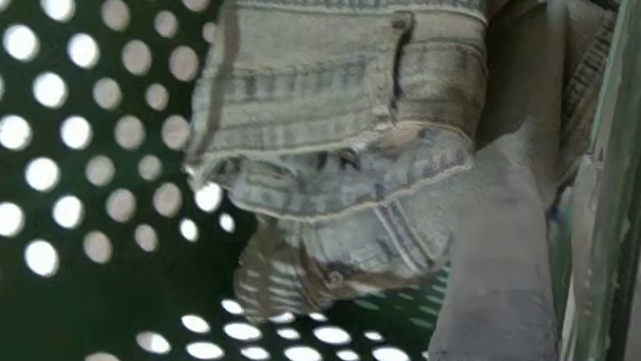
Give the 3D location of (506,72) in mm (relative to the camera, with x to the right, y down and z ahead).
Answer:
(93, -55, 369)

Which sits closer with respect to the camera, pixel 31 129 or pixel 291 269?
pixel 31 129

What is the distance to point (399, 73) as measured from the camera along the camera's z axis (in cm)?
33.4

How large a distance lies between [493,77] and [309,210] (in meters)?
0.113

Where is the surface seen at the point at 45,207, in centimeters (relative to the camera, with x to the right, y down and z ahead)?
(-10.5, 1.1, 32.7)

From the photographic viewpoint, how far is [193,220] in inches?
15.33

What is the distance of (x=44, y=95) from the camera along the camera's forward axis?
0.328 metres

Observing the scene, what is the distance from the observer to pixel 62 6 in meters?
0.332

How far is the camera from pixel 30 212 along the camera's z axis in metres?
0.322

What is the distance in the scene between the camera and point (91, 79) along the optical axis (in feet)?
1.132

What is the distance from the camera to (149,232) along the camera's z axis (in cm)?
37.0

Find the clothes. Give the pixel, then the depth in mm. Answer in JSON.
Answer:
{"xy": [349, 86], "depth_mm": 346}

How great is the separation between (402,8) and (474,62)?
1.59 inches

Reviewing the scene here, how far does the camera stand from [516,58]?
36.8 centimetres

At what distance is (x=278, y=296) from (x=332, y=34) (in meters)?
0.136

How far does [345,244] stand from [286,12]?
0.113 meters
